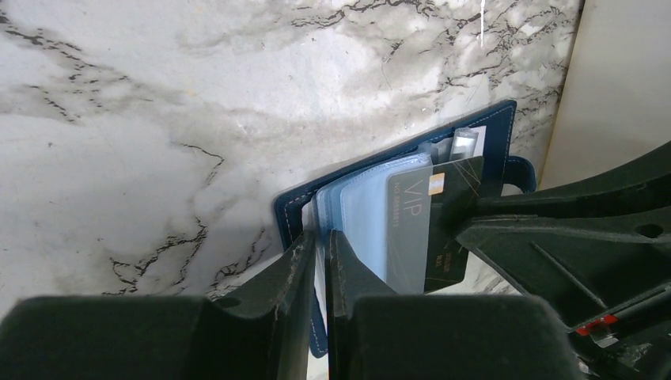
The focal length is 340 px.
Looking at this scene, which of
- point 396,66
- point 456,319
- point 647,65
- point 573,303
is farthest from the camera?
point 647,65

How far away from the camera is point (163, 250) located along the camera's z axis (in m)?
0.118

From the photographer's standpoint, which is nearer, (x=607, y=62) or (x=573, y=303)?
(x=573, y=303)

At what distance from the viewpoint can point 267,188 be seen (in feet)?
0.433

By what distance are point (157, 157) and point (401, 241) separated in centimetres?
11.9

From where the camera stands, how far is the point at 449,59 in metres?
0.161

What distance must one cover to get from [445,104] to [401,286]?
100 millimetres

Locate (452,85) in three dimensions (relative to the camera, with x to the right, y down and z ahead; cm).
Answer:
(5.6, -5.4, 17.0)

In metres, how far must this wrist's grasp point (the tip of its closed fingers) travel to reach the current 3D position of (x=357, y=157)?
0.038

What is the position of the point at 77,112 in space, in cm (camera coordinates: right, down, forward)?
(-6.9, -2.1, 8.9)

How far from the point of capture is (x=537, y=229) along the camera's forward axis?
16.2cm

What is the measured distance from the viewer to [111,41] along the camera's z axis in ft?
0.285

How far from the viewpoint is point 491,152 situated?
206 mm

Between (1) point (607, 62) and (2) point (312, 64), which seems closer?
(2) point (312, 64)

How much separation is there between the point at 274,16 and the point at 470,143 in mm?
118

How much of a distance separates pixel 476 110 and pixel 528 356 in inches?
7.14

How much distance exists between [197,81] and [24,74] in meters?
0.039

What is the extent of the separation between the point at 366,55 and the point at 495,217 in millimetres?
106

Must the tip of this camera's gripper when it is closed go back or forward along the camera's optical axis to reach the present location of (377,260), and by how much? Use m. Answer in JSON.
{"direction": "forward", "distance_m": 0.024}

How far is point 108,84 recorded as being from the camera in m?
0.090

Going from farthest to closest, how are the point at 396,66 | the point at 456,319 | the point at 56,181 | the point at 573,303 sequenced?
the point at 573,303, the point at 396,66, the point at 56,181, the point at 456,319

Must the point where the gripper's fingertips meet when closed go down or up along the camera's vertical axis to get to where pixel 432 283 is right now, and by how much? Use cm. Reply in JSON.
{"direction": "down", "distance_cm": 3.4}

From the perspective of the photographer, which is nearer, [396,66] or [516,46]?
[396,66]

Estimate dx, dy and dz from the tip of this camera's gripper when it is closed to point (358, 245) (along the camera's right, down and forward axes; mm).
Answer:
(16, 5, 12)

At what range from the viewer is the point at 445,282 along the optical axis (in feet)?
0.678

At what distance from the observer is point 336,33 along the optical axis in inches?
4.83

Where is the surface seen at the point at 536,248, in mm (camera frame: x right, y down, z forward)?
(96, 26, 166)
